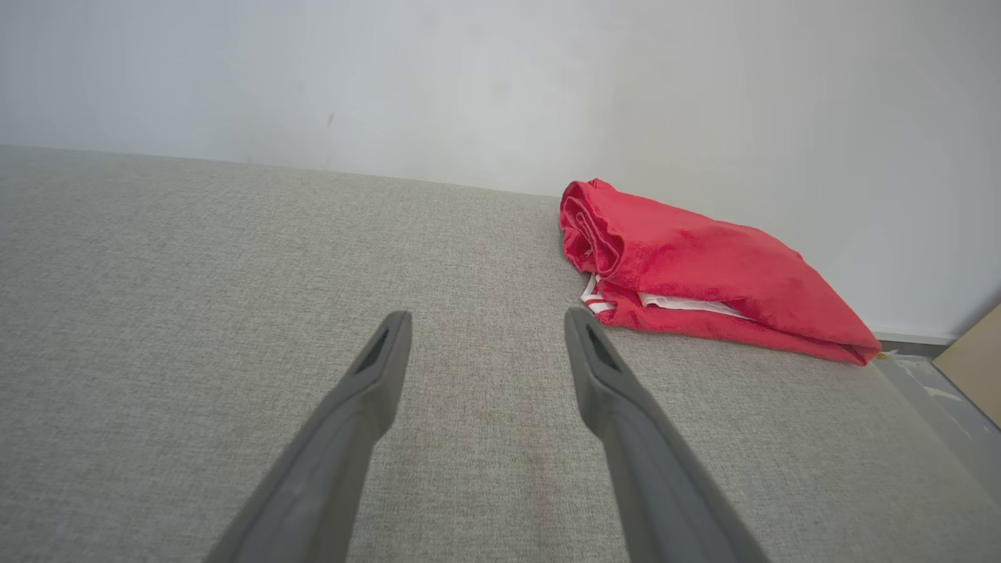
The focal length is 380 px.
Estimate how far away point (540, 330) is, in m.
0.220
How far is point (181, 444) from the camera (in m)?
0.144
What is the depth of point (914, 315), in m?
0.710
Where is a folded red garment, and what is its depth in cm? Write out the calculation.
Location: (704, 267)
Endpoints: (563, 239), (874, 337)
Apparent size = sqrt((874 - 563)**2 + (337 - 239)**2) = 326 px
Actual size ~ 22.2 cm
Distance from the camera = focal length * actual size / apparent size = 380 * 22.2 / 326 = 25.9 cm
